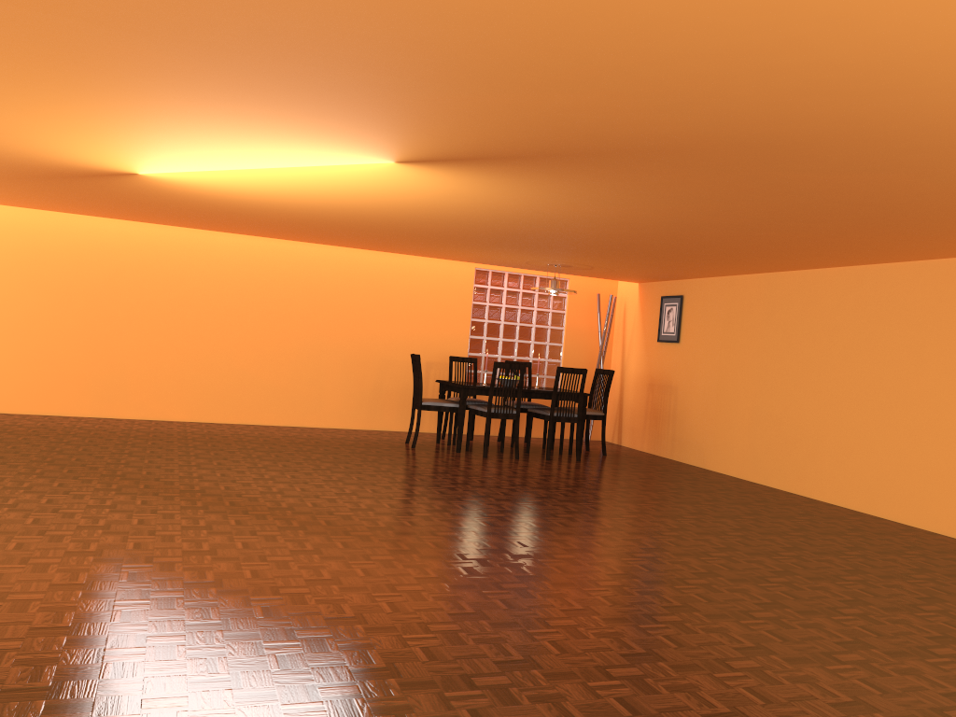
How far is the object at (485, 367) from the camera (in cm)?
731.3
